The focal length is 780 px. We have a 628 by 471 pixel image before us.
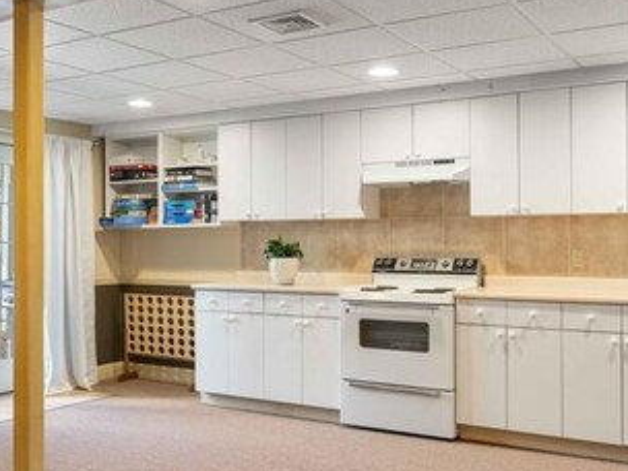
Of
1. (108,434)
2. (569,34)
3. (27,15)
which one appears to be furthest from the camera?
(108,434)

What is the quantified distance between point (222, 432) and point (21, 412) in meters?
2.57

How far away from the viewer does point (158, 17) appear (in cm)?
368

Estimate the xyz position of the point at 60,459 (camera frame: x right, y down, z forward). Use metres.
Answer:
(-1.47, 1.30, 4.36)

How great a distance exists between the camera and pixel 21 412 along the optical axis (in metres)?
2.68

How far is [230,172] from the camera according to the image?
6341 mm

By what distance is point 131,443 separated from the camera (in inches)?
188

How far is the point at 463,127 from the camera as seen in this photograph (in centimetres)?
545

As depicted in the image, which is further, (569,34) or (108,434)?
(108,434)

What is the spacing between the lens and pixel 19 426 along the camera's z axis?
2676 mm

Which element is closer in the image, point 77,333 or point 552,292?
point 552,292

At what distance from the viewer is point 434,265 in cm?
567

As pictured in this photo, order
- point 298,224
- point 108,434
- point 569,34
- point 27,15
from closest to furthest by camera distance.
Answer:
point 27,15, point 569,34, point 108,434, point 298,224

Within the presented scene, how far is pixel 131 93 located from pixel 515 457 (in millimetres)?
3524

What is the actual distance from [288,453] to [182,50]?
243 centimetres

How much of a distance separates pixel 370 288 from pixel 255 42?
215 cm

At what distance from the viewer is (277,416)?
18.6 feet

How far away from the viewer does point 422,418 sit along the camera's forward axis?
199 inches

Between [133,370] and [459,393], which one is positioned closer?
[459,393]

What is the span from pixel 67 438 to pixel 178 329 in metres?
2.12

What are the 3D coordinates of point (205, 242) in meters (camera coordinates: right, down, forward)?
(-0.98, 0.07, 6.87)

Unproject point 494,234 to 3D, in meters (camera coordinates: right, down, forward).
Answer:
(1.25, 0.00, 5.60)

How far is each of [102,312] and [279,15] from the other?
4.13 metres
